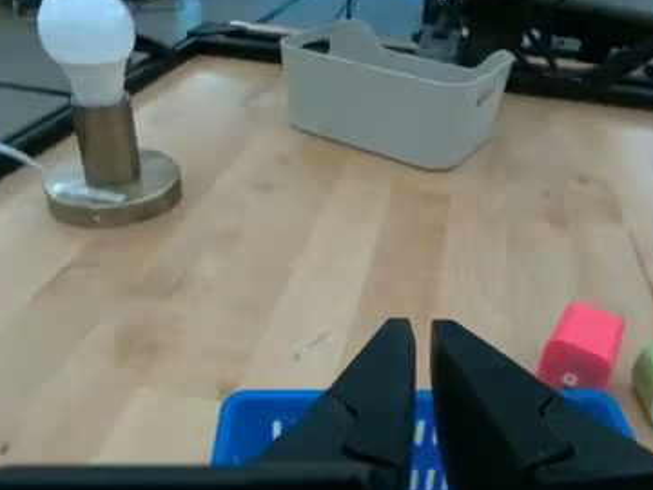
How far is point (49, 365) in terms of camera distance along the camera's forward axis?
1.040ft

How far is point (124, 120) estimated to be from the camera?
0.426m

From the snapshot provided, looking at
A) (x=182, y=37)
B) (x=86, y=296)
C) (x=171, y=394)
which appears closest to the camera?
(x=171, y=394)

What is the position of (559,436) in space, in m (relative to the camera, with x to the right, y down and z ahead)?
(0.025, 0.021, 0.062)

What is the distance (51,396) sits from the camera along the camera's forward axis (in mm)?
300

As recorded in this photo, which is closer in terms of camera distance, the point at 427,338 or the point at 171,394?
the point at 171,394

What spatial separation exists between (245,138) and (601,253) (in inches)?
13.09

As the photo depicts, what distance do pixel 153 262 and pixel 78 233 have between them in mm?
67

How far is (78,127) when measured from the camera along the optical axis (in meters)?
0.422

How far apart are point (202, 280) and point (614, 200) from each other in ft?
1.149

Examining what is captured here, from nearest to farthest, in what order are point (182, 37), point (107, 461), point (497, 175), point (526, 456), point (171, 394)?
point (526, 456) < point (107, 461) < point (171, 394) < point (497, 175) < point (182, 37)

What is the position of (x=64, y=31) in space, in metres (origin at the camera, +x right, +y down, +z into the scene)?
(-0.165, -0.134, 0.377)

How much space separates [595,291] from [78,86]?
14.65 inches

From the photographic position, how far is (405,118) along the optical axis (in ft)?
1.652

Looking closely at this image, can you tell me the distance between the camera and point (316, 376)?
0.314 m

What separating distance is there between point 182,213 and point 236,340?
14.9cm

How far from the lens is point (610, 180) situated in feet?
1.708

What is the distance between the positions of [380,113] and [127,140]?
0.211m

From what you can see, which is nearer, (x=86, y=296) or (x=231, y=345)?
(x=231, y=345)

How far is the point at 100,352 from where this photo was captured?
0.325 meters

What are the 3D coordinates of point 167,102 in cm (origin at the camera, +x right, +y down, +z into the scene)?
(-16.7, -15.1, 63.3)

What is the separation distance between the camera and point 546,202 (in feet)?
1.584

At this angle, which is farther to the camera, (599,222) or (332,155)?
(332,155)
